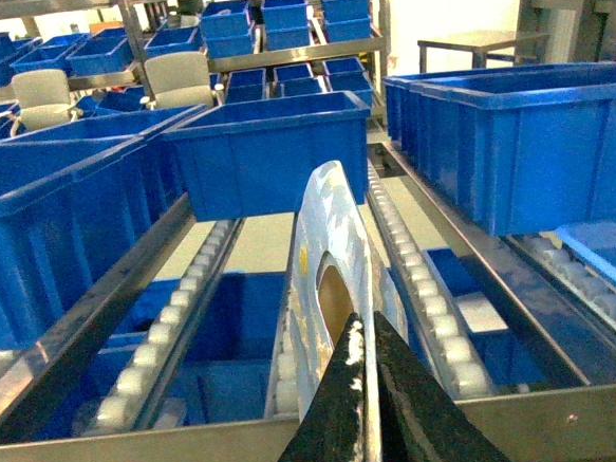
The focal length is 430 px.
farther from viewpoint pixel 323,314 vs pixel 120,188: Pixel 120,188.
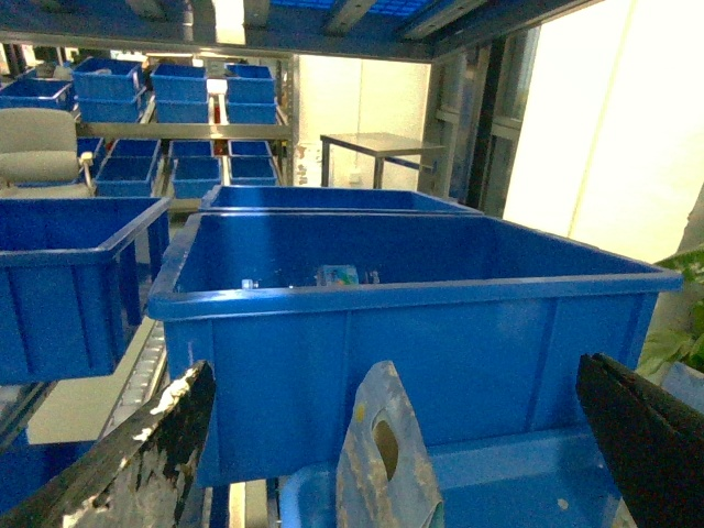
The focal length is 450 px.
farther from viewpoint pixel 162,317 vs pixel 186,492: Pixel 162,317.
